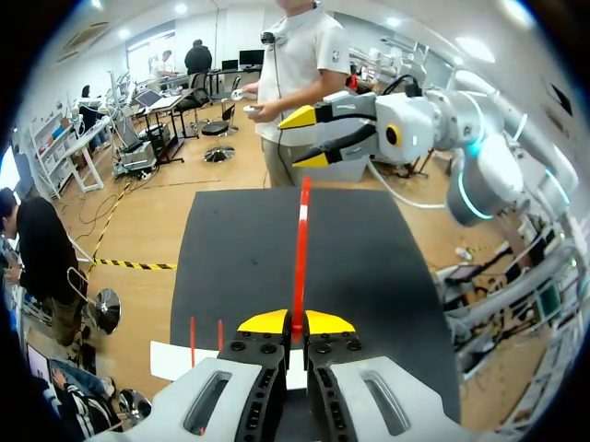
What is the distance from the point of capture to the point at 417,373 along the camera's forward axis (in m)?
0.300

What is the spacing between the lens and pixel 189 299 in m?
0.363

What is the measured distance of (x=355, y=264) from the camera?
18.68 inches

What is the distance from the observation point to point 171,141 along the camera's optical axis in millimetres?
2036

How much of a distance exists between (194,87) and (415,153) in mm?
2959

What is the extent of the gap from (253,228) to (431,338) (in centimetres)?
56.1

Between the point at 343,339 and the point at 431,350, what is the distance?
0.495 meters

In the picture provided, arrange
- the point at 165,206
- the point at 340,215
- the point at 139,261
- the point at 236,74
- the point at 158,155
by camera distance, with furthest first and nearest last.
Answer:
1. the point at 236,74
2. the point at 158,155
3. the point at 165,206
4. the point at 139,261
5. the point at 340,215

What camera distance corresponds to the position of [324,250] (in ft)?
1.612

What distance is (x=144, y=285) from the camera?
3.377 feet

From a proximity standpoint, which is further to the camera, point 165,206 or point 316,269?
point 165,206

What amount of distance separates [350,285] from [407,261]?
0.656 ft

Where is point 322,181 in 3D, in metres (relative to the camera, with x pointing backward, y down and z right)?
(-1.960, -0.469, 0.234)

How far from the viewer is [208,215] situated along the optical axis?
513 mm

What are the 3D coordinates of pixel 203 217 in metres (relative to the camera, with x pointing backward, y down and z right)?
(-0.505, -0.027, -0.271)

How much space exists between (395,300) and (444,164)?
3846mm

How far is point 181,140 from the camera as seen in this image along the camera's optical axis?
218.8cm

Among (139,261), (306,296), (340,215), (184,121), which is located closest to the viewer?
(306,296)

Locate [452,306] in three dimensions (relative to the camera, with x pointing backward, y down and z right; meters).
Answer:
(-0.863, 0.490, 0.949)

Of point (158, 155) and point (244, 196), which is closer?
point (244, 196)

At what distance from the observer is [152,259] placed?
3.832ft

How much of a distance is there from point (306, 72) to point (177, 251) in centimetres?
138.2

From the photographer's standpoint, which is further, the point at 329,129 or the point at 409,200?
the point at 409,200
